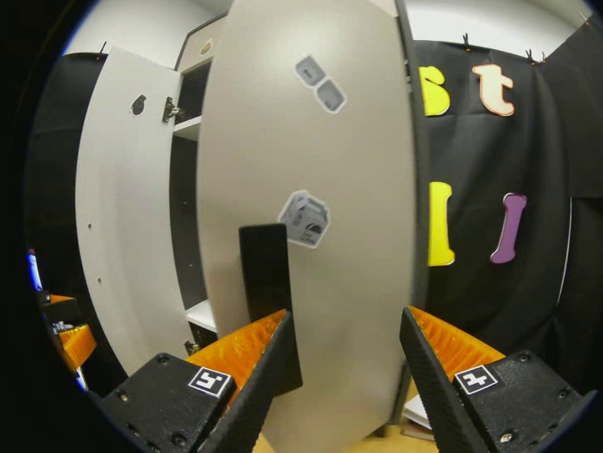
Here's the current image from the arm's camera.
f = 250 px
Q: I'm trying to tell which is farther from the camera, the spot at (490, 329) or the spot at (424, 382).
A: The spot at (490, 329)
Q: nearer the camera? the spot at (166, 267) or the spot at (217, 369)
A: The spot at (217, 369)
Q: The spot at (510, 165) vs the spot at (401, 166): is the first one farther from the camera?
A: Yes
